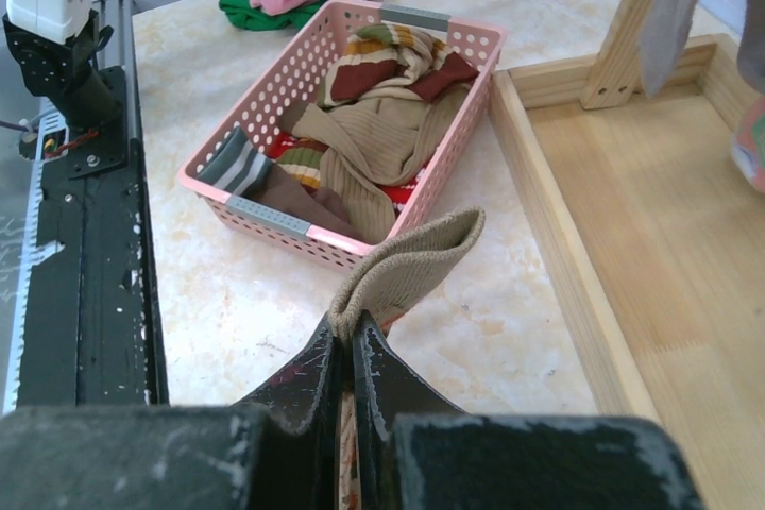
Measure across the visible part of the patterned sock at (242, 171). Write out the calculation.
True span ≈ 5.3 cm
Edges: (216, 151), (261, 187)
Apparent span = sqrt((261 - 216)^2 + (187 - 151)^2) = 58 px
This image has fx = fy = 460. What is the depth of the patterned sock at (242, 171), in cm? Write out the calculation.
Distance from the camera = focal length * true span / apparent span = 460 * 5.3 / 58 = 42.0 cm
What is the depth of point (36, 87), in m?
0.496
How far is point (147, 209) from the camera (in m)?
0.514
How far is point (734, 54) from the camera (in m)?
0.438
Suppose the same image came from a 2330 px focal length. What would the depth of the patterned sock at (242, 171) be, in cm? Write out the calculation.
Distance from the camera = focal length * true span / apparent span = 2330 * 5.3 / 58 = 212.9 cm
